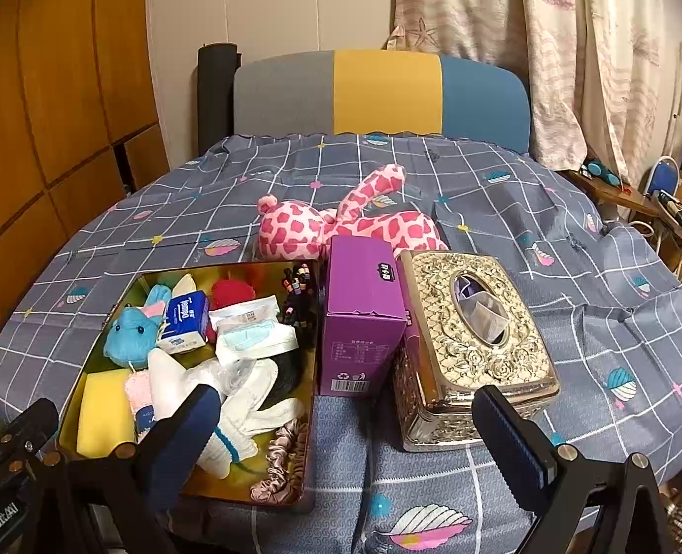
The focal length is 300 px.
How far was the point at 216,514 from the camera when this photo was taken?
0.188 m

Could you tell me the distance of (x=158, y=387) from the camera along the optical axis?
0.228 m

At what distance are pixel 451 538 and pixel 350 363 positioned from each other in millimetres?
185

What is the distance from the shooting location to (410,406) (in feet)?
0.670

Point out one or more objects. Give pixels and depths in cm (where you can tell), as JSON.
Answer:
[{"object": "purple cardboard carton", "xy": [363, 317], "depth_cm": 21.2}, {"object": "pink spotted toy", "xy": [343, 228]}, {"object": "ornate silver metal tissue box", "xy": [476, 342], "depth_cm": 20.1}, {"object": "tray", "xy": [70, 420]}]

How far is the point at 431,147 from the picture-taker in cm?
85.0

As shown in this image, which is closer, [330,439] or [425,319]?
[425,319]

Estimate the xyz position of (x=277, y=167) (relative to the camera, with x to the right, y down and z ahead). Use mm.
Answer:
(-170, -298, 771)

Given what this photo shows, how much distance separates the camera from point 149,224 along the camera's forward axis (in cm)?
60.0

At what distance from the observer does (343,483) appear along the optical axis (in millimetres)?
216

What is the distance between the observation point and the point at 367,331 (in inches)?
8.62

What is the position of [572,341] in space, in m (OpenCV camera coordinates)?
(0.316, 0.082, 0.318)

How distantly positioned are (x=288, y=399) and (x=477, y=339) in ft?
0.591

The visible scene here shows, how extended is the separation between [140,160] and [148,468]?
4.687 ft

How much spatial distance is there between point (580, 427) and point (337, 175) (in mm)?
696

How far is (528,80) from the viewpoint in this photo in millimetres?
820

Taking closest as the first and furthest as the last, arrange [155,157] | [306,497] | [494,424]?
1. [494,424]
2. [306,497]
3. [155,157]
